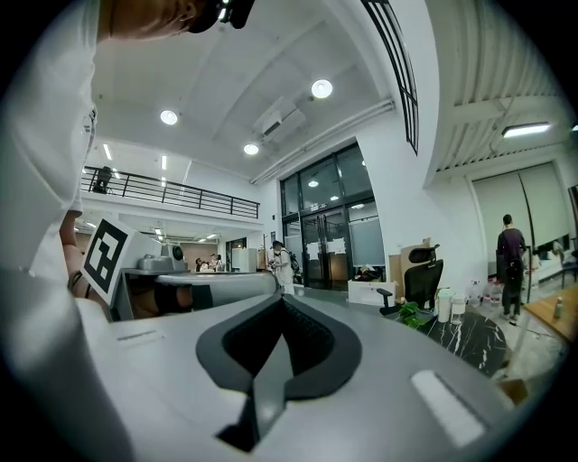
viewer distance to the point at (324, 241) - 14 ft.
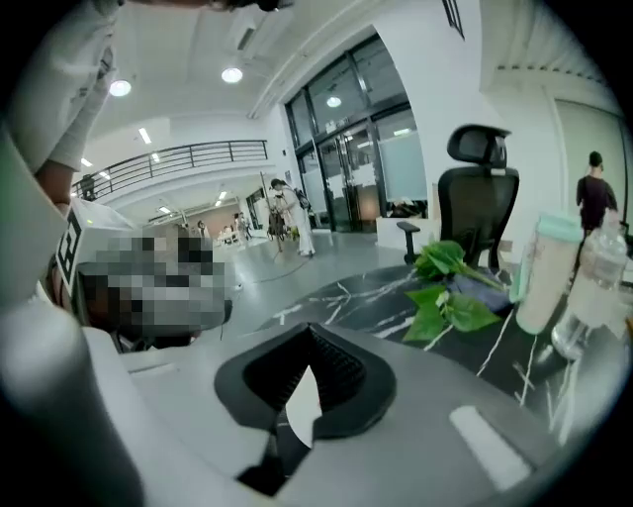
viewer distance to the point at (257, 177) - 17 ft.
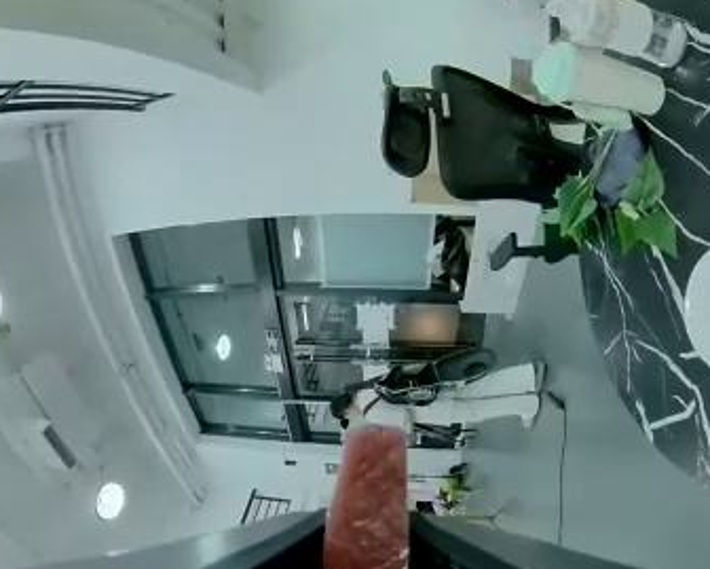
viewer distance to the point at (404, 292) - 12 ft.
